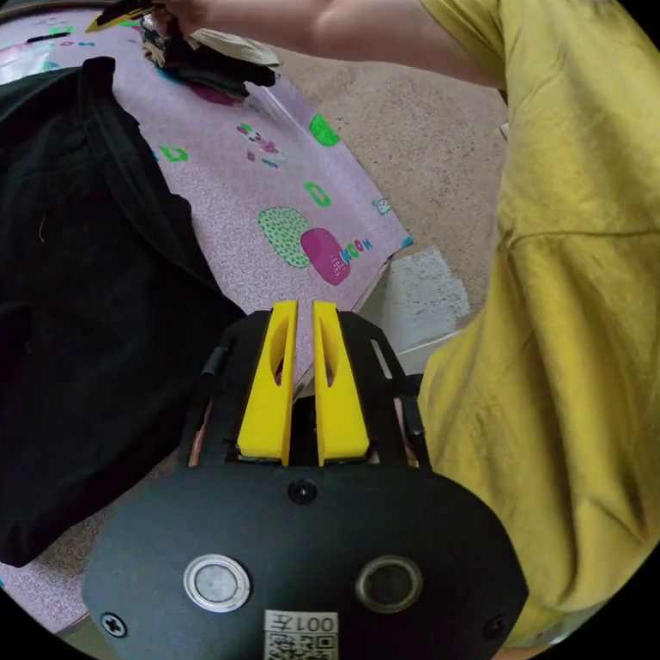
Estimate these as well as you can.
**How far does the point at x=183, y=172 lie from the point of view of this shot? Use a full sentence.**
The camera sees the point at x=183, y=172 at a depth of 27.7 centimetres.

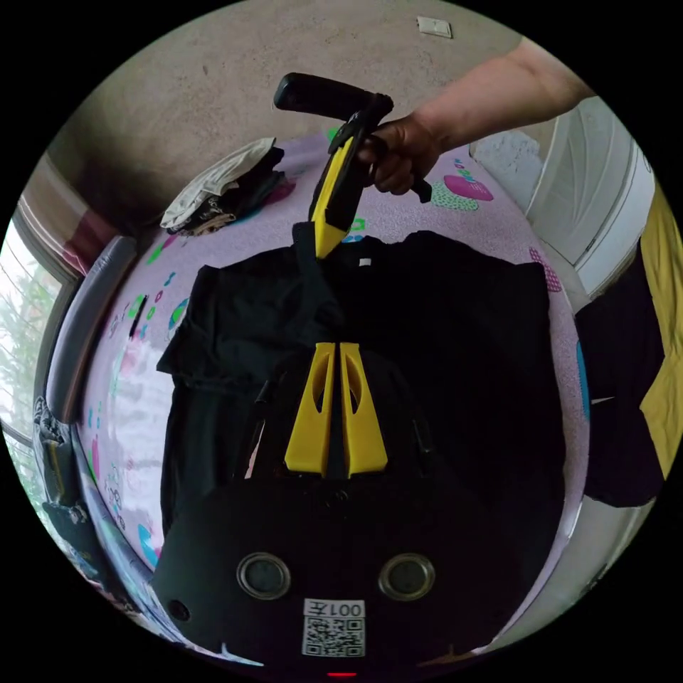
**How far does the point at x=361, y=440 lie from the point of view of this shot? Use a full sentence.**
The camera sees the point at x=361, y=440 at a depth of 6.9 centimetres.

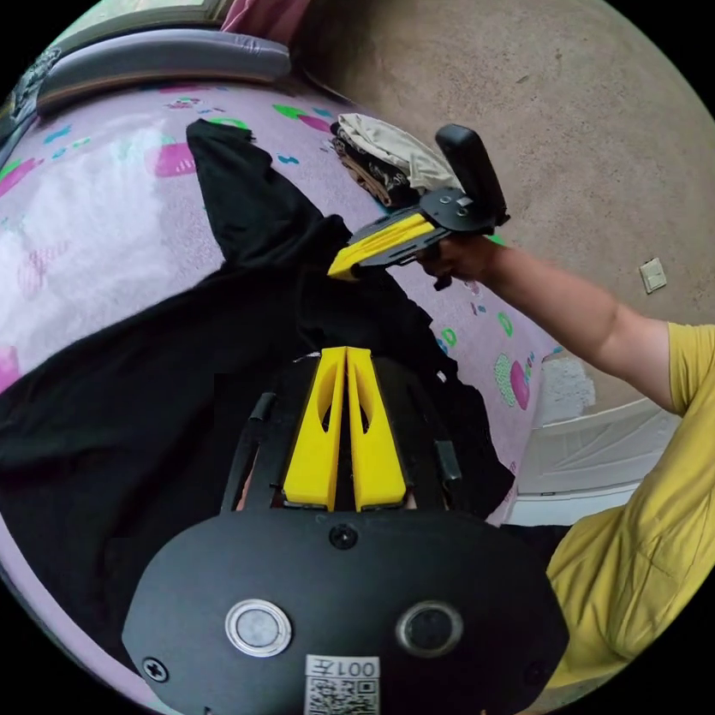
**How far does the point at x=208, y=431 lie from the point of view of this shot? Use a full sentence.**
The camera sees the point at x=208, y=431 at a depth of 21.3 centimetres.

